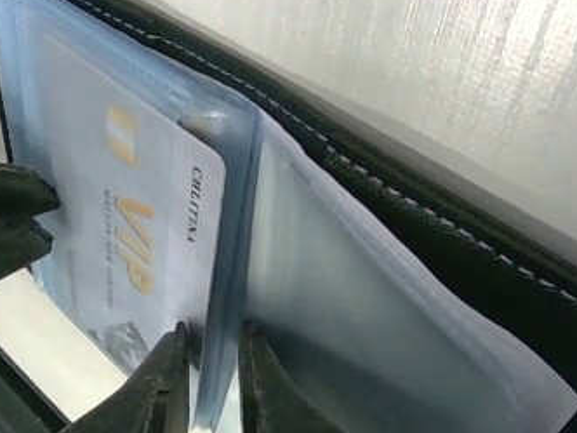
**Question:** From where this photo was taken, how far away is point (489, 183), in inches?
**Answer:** The camera is 3.8in from point (489, 183).

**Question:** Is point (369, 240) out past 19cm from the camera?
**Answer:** Nope.

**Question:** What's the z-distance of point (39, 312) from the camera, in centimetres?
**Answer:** 23.5cm, roughly.

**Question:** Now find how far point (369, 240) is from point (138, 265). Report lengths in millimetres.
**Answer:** It's about 63mm.

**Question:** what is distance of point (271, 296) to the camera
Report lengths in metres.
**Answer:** 0.129m or so.

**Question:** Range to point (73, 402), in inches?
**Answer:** Close to 9.9in.

